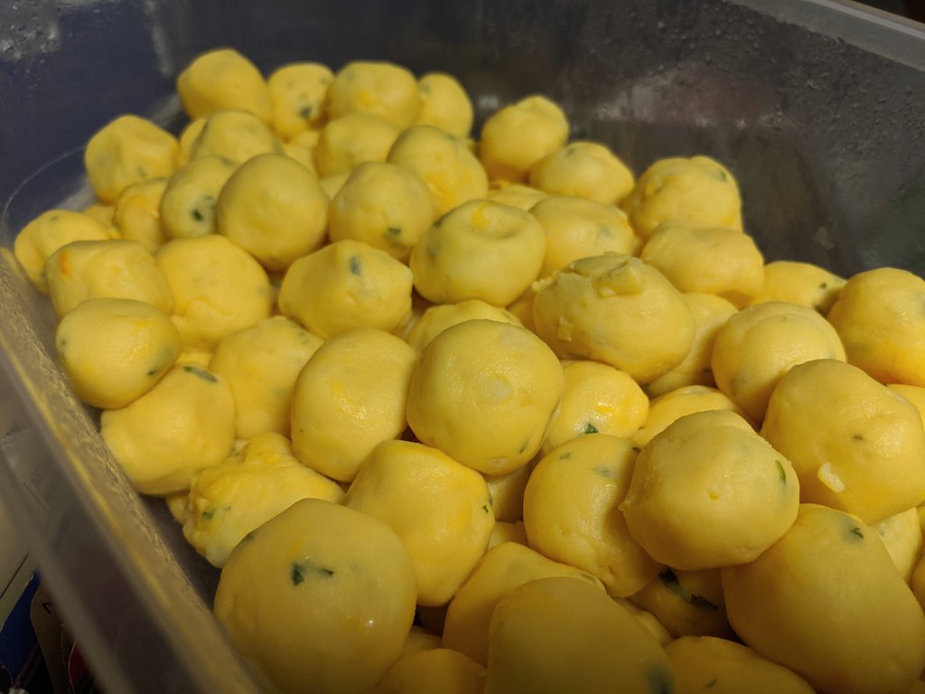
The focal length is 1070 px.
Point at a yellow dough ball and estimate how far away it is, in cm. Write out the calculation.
Pixel: (710, 492)
Edges: (621, 509), (796, 477)
Apparent size = √((796 − 621)² + (509 − 477)²) = 178 px
Actual size ≈ 3.9 cm
Depth = focal length × actual size ÷ apparent size = 1070 × 3.9 ÷ 178 = 23.4 cm
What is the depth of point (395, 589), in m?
0.228
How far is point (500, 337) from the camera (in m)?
0.263
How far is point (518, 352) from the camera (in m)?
0.261
